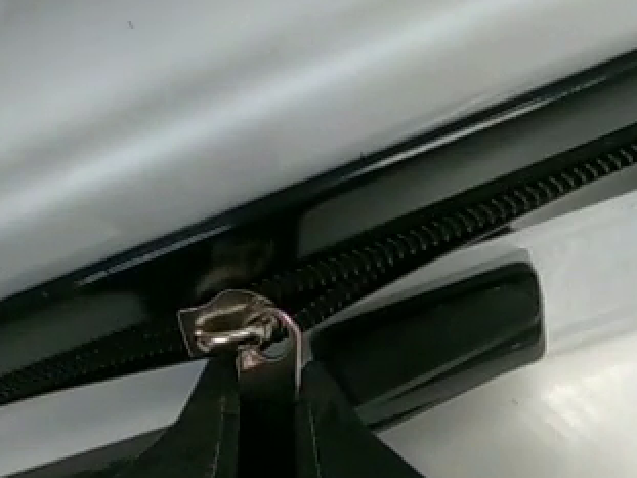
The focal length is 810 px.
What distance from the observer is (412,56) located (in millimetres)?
106

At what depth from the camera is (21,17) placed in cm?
9.3

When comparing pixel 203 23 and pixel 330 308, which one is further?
pixel 330 308

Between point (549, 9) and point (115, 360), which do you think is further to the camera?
point (115, 360)

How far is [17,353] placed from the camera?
129 millimetres

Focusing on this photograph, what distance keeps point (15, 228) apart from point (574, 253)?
105mm

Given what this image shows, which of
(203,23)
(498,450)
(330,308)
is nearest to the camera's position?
(203,23)

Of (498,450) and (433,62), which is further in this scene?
(498,450)

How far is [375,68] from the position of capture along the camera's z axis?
0.349ft

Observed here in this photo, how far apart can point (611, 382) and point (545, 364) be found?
0.02 meters

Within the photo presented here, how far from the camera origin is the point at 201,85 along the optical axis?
10.4cm

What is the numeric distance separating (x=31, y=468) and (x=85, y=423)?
2.2 centimetres

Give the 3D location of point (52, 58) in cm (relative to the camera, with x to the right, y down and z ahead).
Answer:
(-3.2, -2.2, 9.7)

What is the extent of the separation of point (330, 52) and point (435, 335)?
0.07 m

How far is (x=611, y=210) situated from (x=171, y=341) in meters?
0.08

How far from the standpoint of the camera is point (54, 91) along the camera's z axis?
0.10 meters

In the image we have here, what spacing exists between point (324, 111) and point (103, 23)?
3.1 centimetres

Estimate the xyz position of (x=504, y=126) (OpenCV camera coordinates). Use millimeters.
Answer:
(26, -16, 117)

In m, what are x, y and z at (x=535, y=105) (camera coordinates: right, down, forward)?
(0.030, -0.019, 0.115)

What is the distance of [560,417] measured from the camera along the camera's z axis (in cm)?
22.0

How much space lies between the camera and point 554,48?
110mm

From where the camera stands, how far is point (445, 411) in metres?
0.23

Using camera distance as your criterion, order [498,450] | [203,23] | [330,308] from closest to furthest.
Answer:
1. [203,23]
2. [330,308]
3. [498,450]
